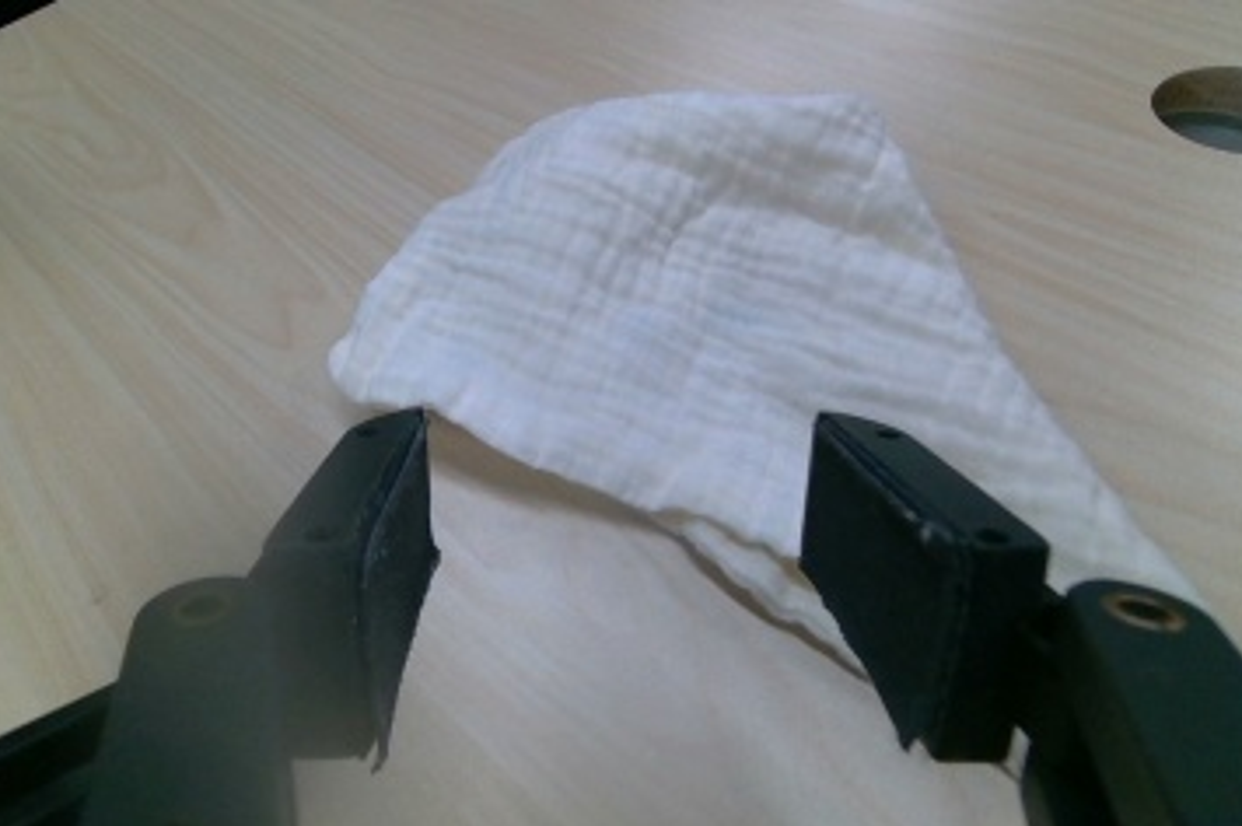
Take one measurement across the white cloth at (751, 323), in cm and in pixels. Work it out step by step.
Physical size ≈ 19.3 cm
Endpoints: (478, 183), (1128, 517)
Size in pixels = sqrt((1128 - 478)^2 + (517 - 183)^2) = 731 px
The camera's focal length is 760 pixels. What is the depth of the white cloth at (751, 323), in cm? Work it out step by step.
Depth = focal length * physical size / size in pixels = 760 * 19.3 / 731 = 20.1 cm
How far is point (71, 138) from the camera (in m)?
0.361
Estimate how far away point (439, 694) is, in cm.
17.9
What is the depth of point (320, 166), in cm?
31.4
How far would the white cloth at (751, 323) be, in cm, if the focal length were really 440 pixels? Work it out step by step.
Depth = focal length * physical size / size in pixels = 440 * 19.3 / 731 = 11.6 cm
